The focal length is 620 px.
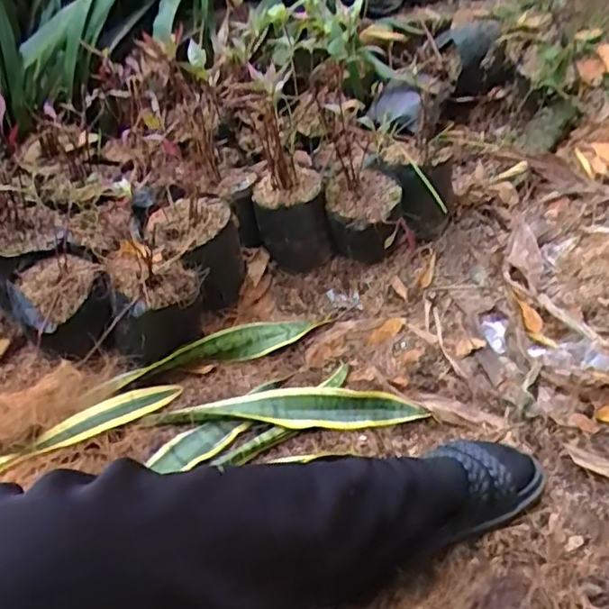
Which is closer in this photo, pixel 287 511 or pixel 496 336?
pixel 287 511

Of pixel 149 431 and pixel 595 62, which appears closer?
pixel 149 431

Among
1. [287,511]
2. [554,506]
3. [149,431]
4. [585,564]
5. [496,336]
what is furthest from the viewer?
[496,336]

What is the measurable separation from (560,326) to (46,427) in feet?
2.091

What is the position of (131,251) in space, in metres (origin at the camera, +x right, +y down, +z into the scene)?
(-0.210, -0.064, 0.744)

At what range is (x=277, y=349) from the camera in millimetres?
809

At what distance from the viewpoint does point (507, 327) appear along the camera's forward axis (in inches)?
31.71

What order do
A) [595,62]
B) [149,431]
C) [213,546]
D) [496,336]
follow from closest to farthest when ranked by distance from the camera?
1. [213,546]
2. [149,431]
3. [496,336]
4. [595,62]

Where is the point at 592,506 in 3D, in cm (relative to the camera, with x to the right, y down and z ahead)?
(29.7, 20.9, 63.5)

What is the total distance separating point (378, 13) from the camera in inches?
41.79

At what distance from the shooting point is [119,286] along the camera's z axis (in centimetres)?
74.4

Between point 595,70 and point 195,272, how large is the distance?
29.68 inches

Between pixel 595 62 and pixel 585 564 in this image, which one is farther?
pixel 595 62

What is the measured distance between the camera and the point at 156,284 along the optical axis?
75.3 centimetres

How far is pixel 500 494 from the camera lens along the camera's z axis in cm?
62.5

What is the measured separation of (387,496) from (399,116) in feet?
2.129

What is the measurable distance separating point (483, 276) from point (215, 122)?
45.3 centimetres

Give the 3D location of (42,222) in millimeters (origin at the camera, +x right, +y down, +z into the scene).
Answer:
(-339, -107, 798)

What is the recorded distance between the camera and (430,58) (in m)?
1.019

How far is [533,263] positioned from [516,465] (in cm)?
33.1

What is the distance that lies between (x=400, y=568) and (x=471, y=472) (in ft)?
0.380

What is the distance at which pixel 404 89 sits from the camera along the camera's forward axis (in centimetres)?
95.6

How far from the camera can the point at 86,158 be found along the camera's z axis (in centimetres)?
90.4
